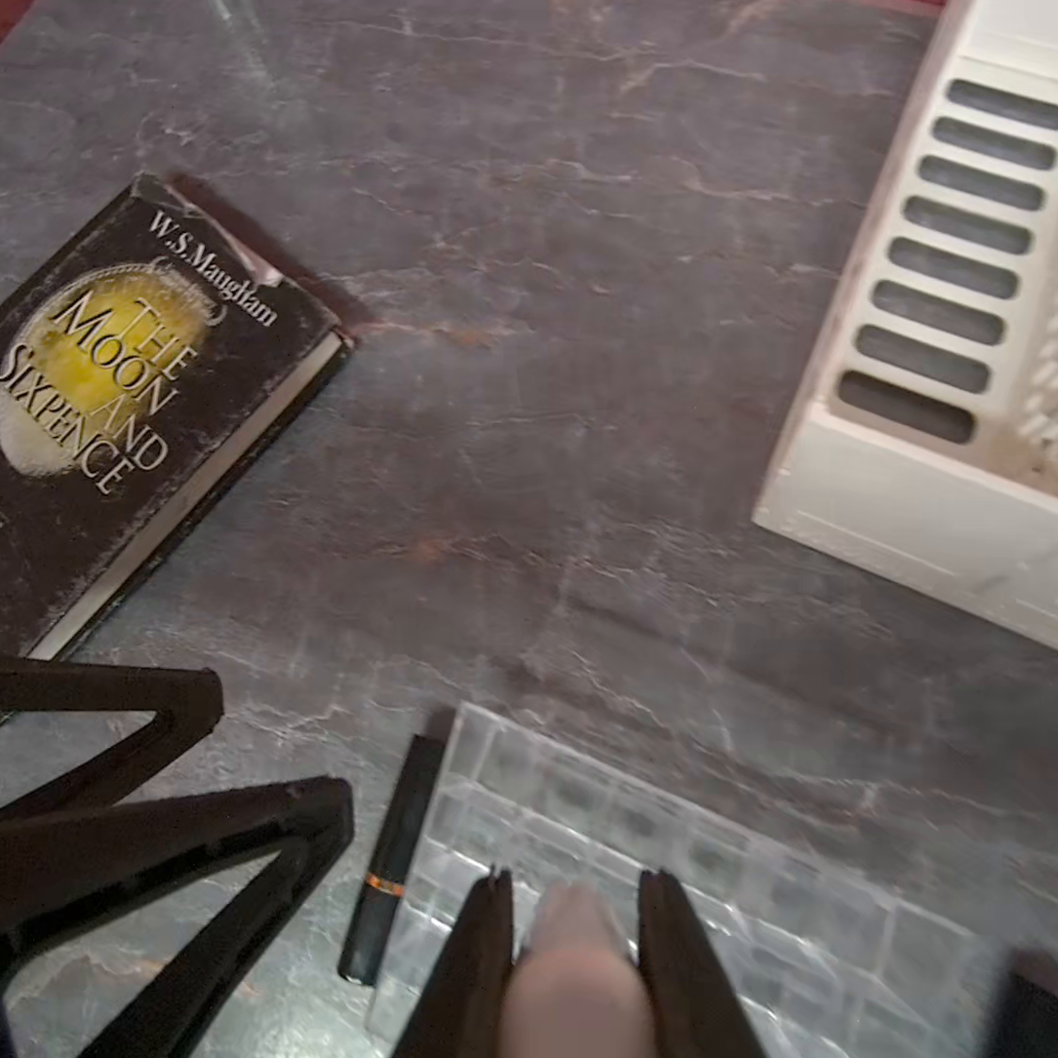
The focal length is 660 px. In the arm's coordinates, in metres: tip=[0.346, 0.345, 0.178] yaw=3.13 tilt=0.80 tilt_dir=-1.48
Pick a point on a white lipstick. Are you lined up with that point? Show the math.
White lipstick: pixel (580, 982)
Going straight down, the gripper lands at: (571, 915)
Gap right in the image ≈ 0.003 m
Gap up in the image ≈ -0.003 m
Image right, in the arm's axes = (cos(yaw), sin(yaw)) = (cos(3.13), sin(3.13)) = (-1.000, 0.012)
Image up, in the arm's axes = (-sin(yaw), cos(yaw)) = (-0.012, -1.000)
Move = gap right · image right + gap up · image up = 0.003 · (-1.000, 0.012) + (-0.003) · (-0.012, -1.000) = (-0.003, 0.003) m
Target = tip + move = (0.346, 0.345) + (-0.003, 0.003) = (0.343, 0.348) m
Length of the move = √((-0.003)² + 0.003²) = 0.004 m
Lined up (within 0.02 m)? 0.004 < 0.02, so yes
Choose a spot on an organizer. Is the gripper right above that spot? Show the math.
Organizer: pixel (807, 879)
Going straight down, the gripper lands at: (571, 915)
Gap right in the image ≈ 0.069 m
Gap up in the image ≈ -0.013 m (measured in the arm's xy plane; from this camera angle, the point appears above the landing spot)
Image right, in the arm's axes = (cos(yaw), sin(yaw)) = (cos(3.13), sin(3.13)) = (-1.000, 0.012)
Image up, in the arm's axes = (-sin(yaw), cos(yaw)) = (-0.012, -1.000)
Move = gap right · image right + gap up · image up = 0.069 · (-1.000, 0.012) + (-0.013) · (-0.012, -1.000) = (-0.069, 0.014) m
Target = tip + move = (0.346, 0.345) + (-0.069, 0.014) = (0.277, 0.359) m
Length of the move = √((-0.069)² + 0.014²) = 0.070 m
Lined up (within 0.02 m)? 0.070 ≥ 0.02, so no
